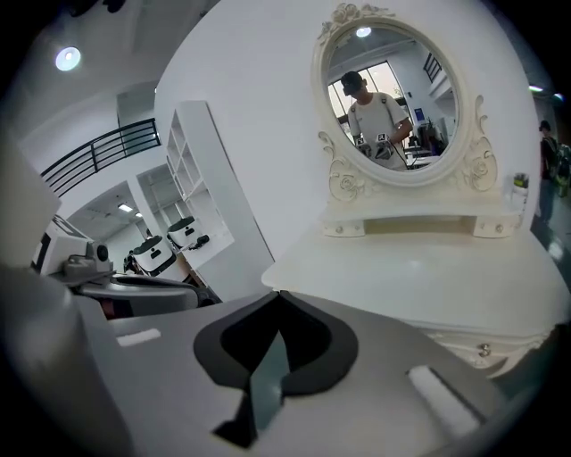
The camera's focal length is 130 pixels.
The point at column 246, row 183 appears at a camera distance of 964 millimeters.
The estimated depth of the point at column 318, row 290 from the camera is 341 millimeters.
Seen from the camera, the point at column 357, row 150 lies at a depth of 414 millimeters.
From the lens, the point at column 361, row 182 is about 464 millimeters away.
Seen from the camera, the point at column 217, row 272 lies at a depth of 879 millimeters.
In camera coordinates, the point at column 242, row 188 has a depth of 1038 millimeters.
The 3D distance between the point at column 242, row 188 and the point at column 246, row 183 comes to 95 millimeters.
